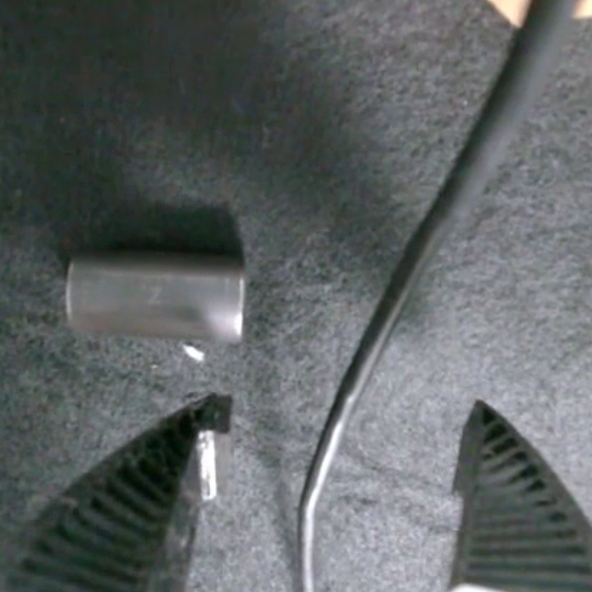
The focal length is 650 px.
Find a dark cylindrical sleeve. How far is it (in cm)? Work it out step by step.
Location: (154, 299)
Edge pixels: (67, 289), (243, 300)
Size in the image = √((243 - 67)² + (300 - 289)²) = 176 px
True size ≈ 4.2 cm
Distance = focal length × true size / size in the image = 650 × 4.2 / 176 = 15.5 cm
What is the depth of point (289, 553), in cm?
18.7
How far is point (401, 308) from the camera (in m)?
0.162
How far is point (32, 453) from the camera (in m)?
0.178
